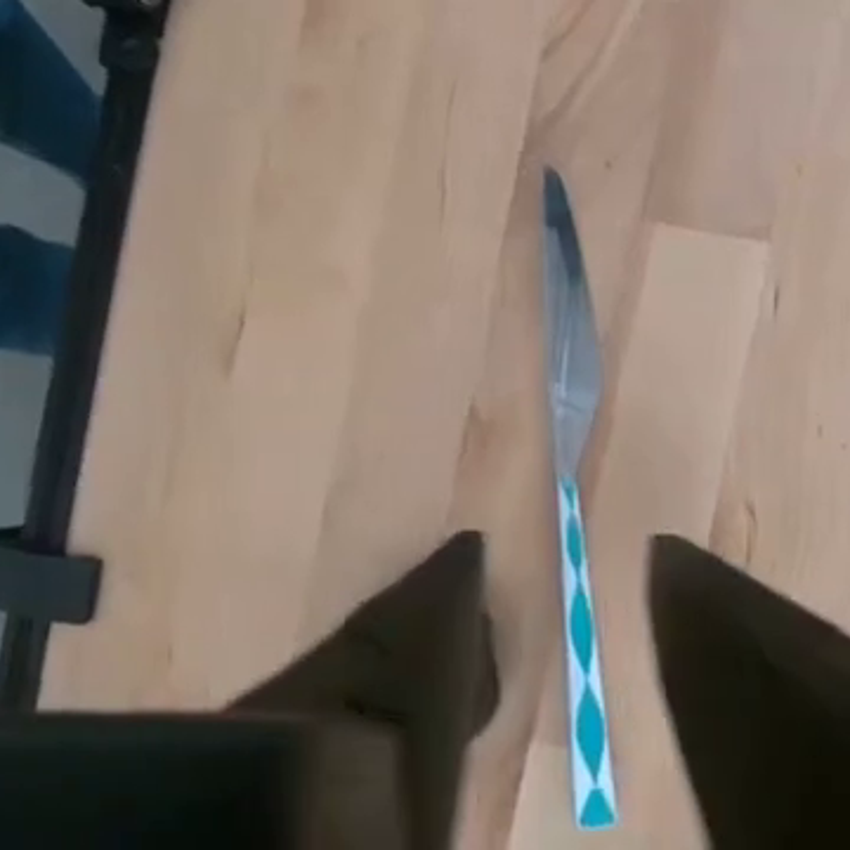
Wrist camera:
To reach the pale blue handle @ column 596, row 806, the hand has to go right.
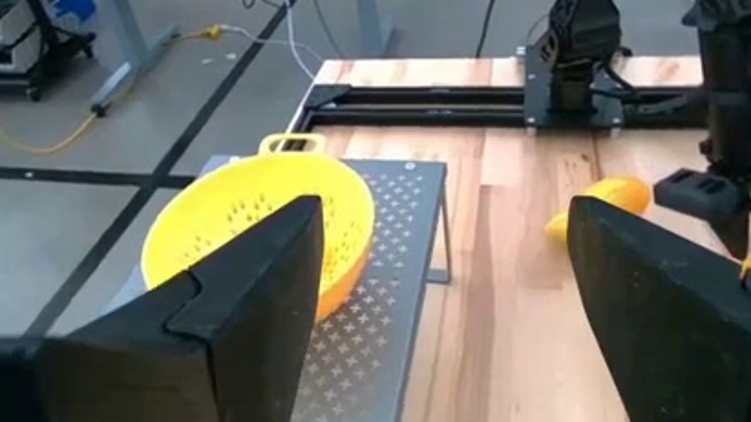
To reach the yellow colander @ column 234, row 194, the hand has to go left.
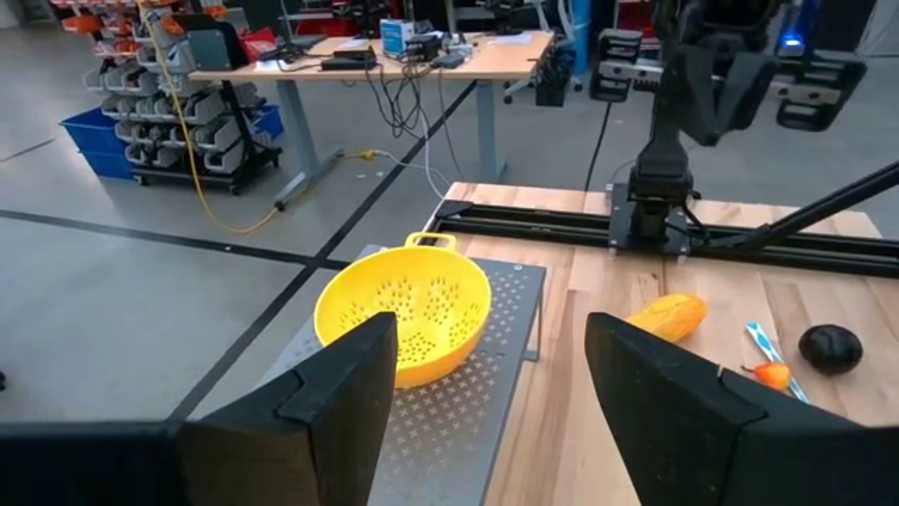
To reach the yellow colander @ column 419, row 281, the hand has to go left.
